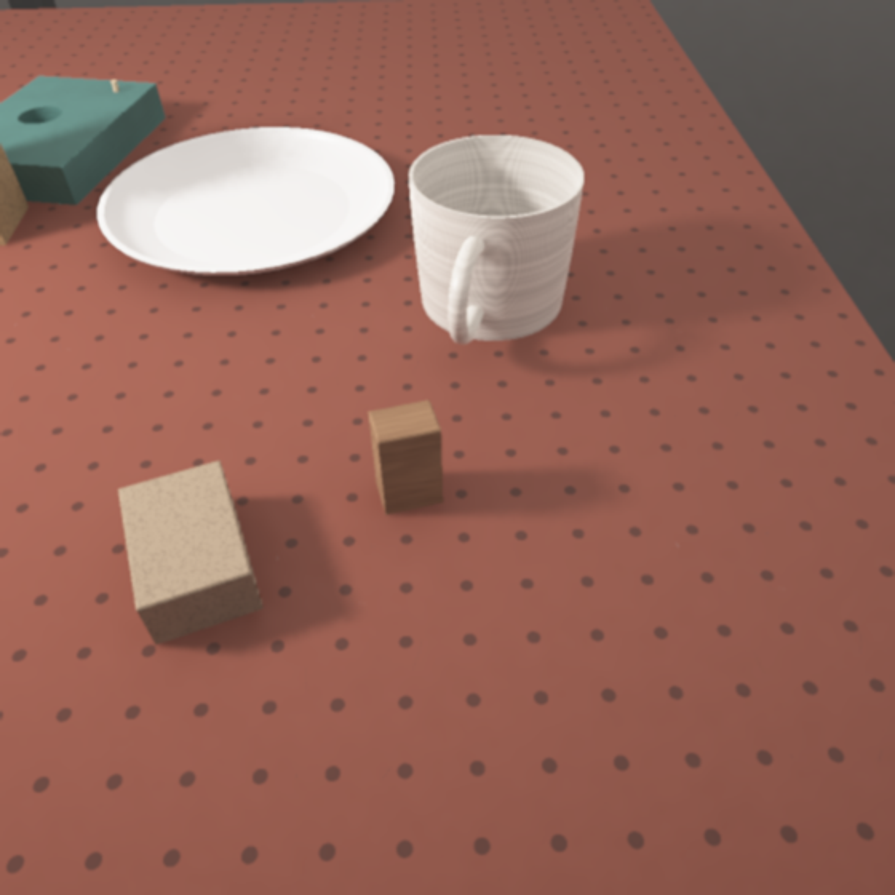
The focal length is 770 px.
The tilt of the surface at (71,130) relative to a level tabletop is 0 degrees.
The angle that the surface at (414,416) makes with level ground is 0 degrees.
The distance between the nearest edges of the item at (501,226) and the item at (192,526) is 13.6 cm.
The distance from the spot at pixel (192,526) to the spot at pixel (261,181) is 36.1 cm.
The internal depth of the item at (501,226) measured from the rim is 7.8 cm.
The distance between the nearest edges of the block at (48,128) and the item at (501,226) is 28.6 cm.
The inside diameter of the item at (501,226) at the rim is 9.5 cm.
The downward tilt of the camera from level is 46 degrees.
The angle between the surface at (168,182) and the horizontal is 20 degrees.
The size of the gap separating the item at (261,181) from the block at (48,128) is 3.5 cm.
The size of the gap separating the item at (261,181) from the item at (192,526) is 17.2 cm.
